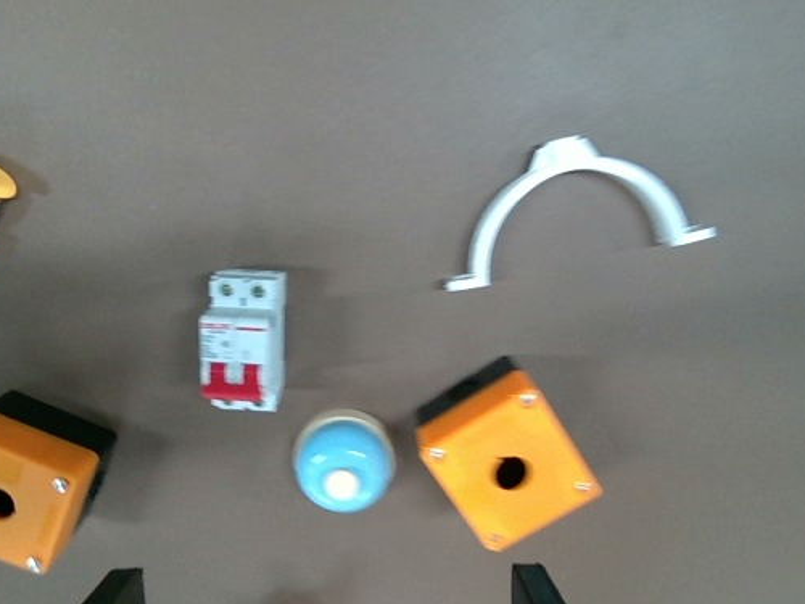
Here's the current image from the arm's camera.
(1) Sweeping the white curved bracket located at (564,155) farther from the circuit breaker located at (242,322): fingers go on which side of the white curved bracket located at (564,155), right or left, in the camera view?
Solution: Left
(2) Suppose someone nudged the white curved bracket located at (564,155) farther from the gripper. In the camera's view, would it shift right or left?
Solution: Right
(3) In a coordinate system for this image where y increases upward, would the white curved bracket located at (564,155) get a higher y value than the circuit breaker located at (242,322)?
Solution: Yes
